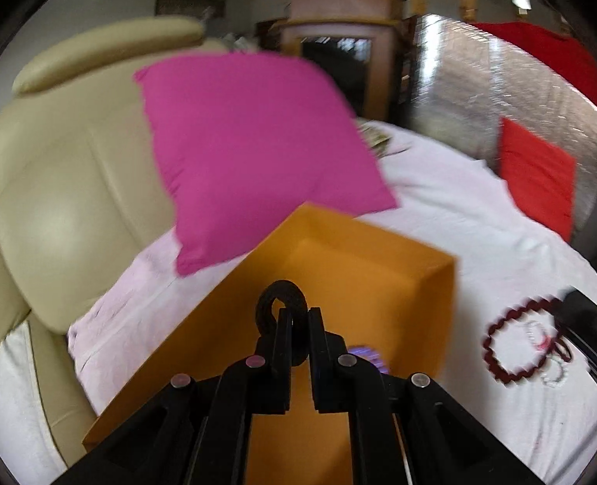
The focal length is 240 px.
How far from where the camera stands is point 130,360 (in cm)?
19.3

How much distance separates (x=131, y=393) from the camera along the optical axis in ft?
0.410

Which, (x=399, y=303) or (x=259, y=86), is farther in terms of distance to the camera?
(x=259, y=86)

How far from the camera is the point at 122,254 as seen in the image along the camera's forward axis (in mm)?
271

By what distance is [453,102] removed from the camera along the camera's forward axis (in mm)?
675

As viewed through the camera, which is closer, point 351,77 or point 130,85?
point 130,85

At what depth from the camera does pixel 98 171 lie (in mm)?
242

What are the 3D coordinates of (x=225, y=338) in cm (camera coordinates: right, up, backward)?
(-7.2, -9.4, -21.4)

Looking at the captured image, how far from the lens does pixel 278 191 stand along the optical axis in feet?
0.927

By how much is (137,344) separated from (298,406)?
0.189 meters

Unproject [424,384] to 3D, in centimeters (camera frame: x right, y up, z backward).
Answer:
(4.1, -4.5, -5.9)

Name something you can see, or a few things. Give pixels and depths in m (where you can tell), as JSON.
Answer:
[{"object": "black band bracelet", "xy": [281, 287]}, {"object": "cream padded headboard", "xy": [63, 181]}, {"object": "red pillow", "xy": [536, 173]}, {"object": "pink pillow", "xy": [249, 142], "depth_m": 0.271}, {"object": "dark red bead bracelet", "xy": [489, 346]}, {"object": "open orange box", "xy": [373, 259], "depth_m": 0.286}]

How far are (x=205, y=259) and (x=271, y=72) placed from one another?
0.306 metres

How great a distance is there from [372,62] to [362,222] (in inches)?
27.15

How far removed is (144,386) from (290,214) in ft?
0.750

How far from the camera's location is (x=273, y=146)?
0.935 ft

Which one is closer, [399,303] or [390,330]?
[390,330]

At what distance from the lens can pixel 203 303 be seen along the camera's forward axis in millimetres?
185
